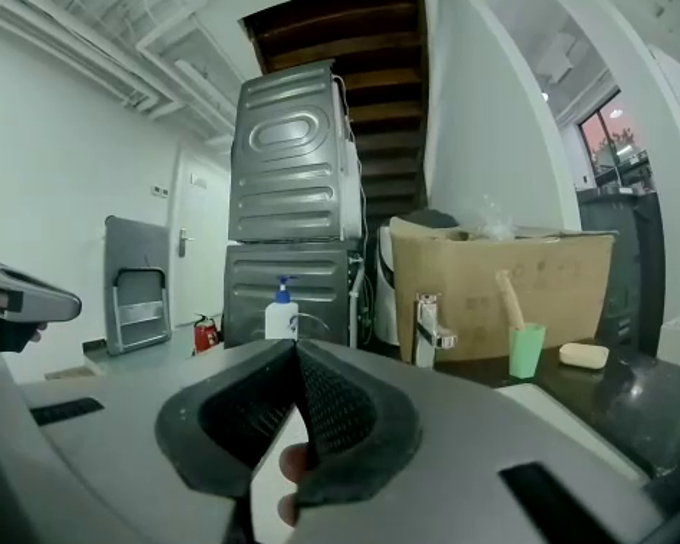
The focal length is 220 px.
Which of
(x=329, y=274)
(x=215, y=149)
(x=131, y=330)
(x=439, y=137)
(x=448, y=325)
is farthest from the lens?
(x=215, y=149)

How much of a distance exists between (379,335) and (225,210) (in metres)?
2.656

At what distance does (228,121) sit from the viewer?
1.821 meters

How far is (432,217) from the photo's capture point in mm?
1384

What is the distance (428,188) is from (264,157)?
7.101ft

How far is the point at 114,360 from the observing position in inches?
41.79

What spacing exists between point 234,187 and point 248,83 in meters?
0.578

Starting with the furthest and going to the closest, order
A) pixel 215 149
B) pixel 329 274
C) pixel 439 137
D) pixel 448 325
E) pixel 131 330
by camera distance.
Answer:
pixel 215 149
pixel 439 137
pixel 131 330
pixel 329 274
pixel 448 325

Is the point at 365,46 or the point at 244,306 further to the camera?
the point at 365,46

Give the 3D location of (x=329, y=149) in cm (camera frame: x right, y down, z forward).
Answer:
(-2.8, -46.4, 74.9)

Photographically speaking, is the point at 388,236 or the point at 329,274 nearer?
the point at 329,274

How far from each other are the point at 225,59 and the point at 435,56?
5.727 ft

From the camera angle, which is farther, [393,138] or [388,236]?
[393,138]

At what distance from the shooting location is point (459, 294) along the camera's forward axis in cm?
46.8

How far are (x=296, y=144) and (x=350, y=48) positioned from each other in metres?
1.206

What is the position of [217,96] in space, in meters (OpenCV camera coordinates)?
(-1.121, -1.653, 1.424)

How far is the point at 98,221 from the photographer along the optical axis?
108.2 centimetres

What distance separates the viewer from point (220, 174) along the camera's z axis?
258.2cm

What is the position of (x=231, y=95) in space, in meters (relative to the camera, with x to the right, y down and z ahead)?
(-1.082, -1.839, 1.613)

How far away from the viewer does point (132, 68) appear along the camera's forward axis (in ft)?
2.376

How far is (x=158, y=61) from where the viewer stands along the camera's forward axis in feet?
2.613

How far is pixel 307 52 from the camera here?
1142mm

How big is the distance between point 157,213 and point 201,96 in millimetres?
1278
